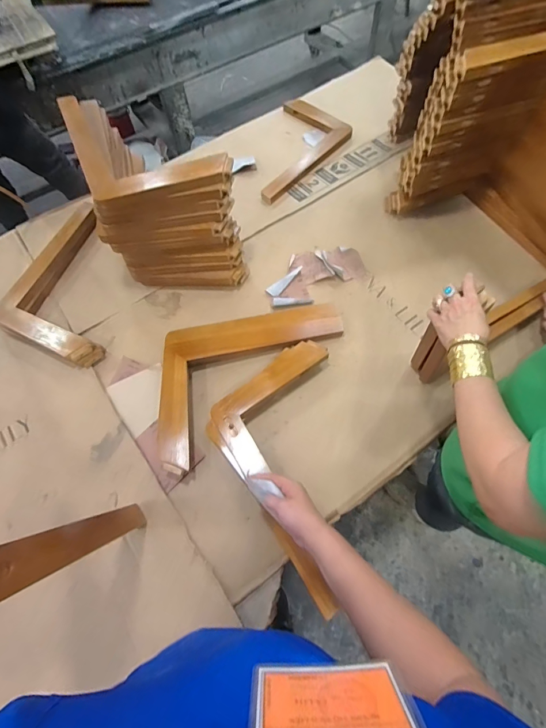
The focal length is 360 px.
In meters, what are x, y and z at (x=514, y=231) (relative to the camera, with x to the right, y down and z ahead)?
(0.691, -0.378, 1.024)

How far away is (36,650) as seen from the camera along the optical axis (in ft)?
2.183

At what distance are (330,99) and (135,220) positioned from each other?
105.4cm

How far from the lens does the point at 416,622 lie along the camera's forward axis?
38.2 centimetres

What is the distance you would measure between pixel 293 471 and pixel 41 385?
0.663 m

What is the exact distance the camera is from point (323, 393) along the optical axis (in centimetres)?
85.5

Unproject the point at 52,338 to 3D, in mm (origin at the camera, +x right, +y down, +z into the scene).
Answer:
(-566, -66, 918)

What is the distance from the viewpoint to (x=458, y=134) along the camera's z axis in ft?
2.862

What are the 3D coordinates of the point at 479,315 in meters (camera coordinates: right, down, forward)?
(0.323, -0.076, 0.559)

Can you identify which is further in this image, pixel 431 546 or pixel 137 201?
pixel 431 546

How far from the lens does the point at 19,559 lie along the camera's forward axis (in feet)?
1.345

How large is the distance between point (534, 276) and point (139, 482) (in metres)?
1.131

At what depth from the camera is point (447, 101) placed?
792 millimetres

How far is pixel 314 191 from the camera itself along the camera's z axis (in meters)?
1.154

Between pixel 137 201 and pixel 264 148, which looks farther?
pixel 264 148

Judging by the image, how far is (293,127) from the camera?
4.292 feet

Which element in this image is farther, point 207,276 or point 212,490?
point 207,276

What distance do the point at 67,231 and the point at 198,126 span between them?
178.9 centimetres

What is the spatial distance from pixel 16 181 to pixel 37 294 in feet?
4.426

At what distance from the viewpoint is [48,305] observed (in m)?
1.022

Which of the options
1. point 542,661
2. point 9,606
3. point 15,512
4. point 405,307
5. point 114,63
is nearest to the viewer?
point 9,606

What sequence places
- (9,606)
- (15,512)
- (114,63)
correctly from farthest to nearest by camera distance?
(114,63)
(15,512)
(9,606)

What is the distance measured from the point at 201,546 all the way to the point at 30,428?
1.661 feet
